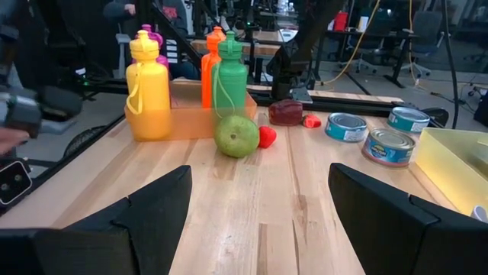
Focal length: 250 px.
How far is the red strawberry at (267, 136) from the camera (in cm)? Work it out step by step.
Physical size ≈ 4.0 cm
Endpoints: (267, 148), (268, 127)
Apparent size = √((268 − 267)² + (148 − 127)²) = 21 px
Distance from the camera = focal length × physical size / apparent size = 250 × 4.0 / 21 = 47.6 cm
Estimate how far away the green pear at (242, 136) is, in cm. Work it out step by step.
Physical size ≈ 7.5 cm
Endpoints: (214, 136), (258, 136)
Apparent size = 258 − 214 = 44 px
Distance from the camera = focal length × physical size / apparent size = 250 × 7.5 / 44 = 42.6 cm
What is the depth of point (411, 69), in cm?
431.2
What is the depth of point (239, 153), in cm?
42.6
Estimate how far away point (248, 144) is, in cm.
41.6
